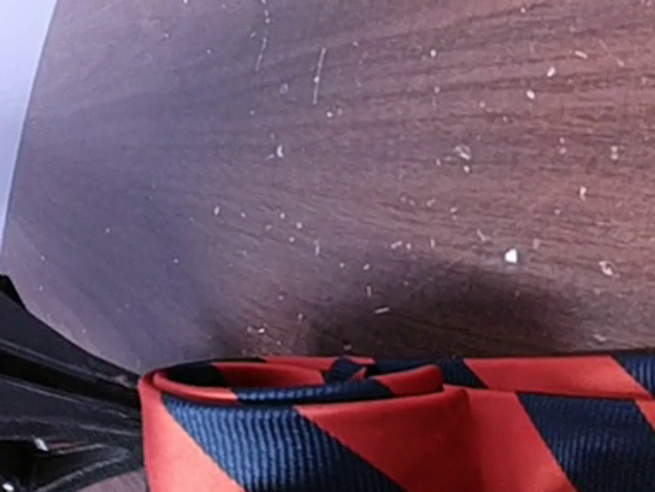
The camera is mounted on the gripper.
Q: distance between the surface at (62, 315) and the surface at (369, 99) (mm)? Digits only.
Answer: 276
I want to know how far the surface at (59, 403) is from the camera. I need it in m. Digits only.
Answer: 0.153
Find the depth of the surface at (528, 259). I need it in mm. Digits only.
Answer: 116
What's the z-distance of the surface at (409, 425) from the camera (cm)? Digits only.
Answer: 9.7
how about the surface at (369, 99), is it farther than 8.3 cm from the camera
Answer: yep
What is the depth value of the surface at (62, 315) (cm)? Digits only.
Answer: 34.8
